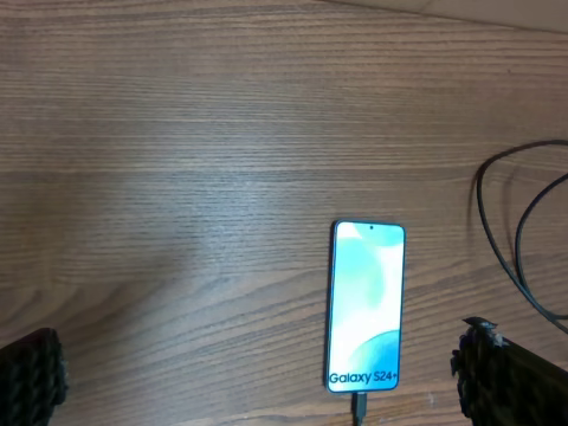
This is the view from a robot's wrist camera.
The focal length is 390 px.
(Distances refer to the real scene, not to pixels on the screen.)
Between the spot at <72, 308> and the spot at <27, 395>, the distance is 24 centimetres.
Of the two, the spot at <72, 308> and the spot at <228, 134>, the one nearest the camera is the spot at <72, 308>.
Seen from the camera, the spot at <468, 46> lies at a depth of 43 centimetres.
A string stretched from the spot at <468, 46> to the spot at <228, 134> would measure 29 centimetres.
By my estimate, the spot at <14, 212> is 27 centimetres from the camera.
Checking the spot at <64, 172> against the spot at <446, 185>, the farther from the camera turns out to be the spot at <446, 185>.
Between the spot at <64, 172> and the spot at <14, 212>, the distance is 5 centimetres.
